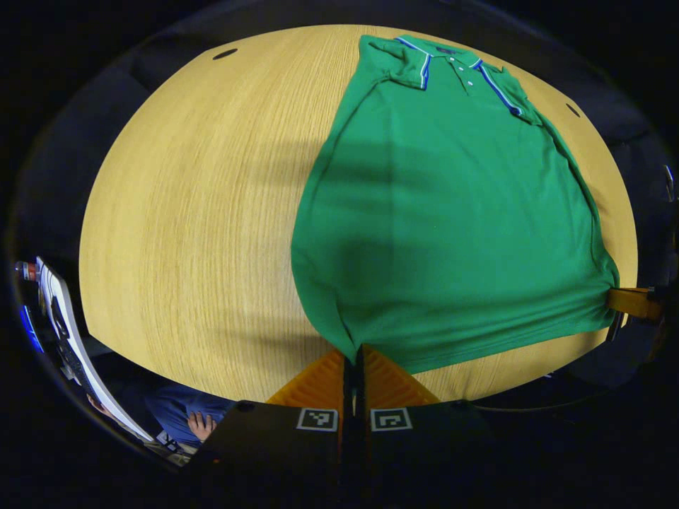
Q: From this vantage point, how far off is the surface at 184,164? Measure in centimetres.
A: Roughly 18.4 centimetres.
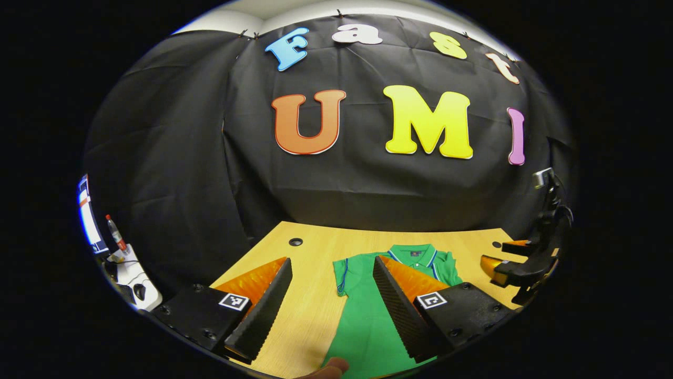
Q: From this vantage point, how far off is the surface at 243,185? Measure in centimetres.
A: Roughly 72.1 centimetres.
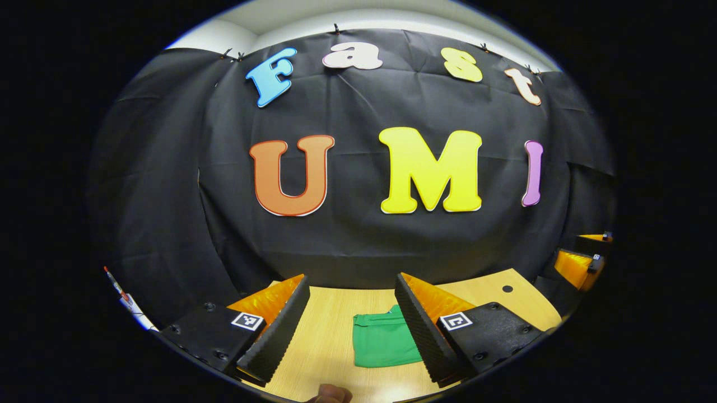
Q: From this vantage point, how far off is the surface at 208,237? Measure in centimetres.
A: Roughly 54.1 centimetres.
